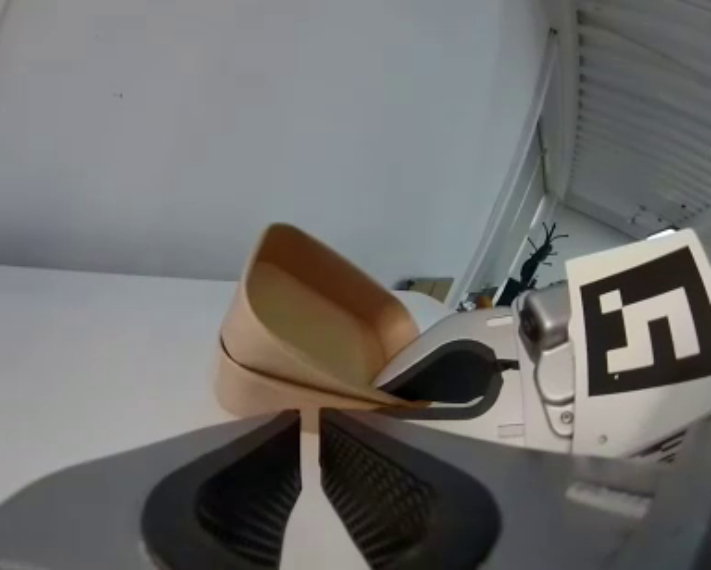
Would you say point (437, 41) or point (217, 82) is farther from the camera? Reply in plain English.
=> Of point (437, 41) and point (217, 82), the more remote from the camera is point (437, 41).
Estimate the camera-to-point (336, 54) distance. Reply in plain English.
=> Point (336, 54) sits 39.9 cm from the camera.
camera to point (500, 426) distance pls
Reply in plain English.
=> The distance between the lens and point (500, 426) is 12.8 cm.
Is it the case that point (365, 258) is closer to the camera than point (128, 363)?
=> No.
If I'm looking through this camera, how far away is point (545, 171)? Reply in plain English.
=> Measured from the camera, point (545, 171) is 346.6 cm away.
